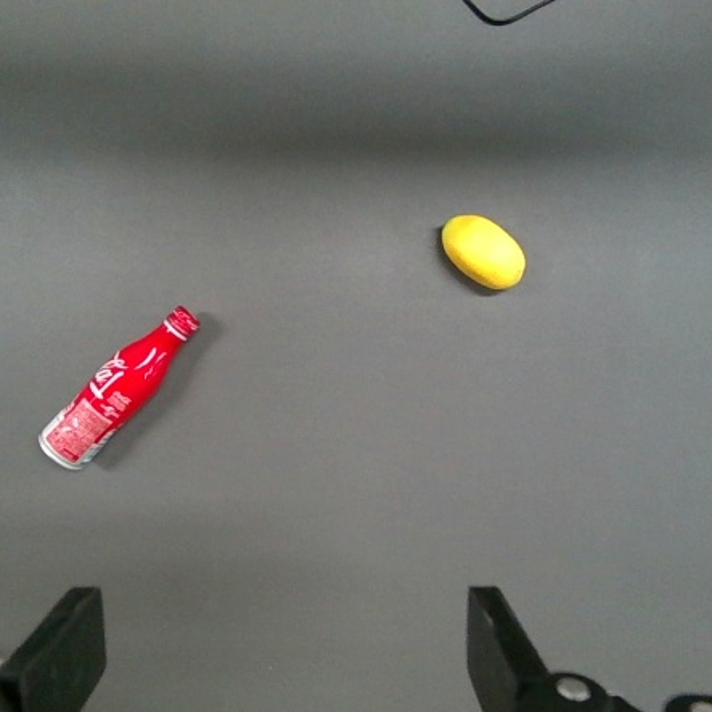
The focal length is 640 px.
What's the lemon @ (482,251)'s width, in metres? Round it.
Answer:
About 0.05 m.
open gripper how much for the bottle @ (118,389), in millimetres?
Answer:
About 48 mm.
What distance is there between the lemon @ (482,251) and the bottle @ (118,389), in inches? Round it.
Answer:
About 13 in.
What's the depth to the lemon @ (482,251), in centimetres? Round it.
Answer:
About 54 cm.
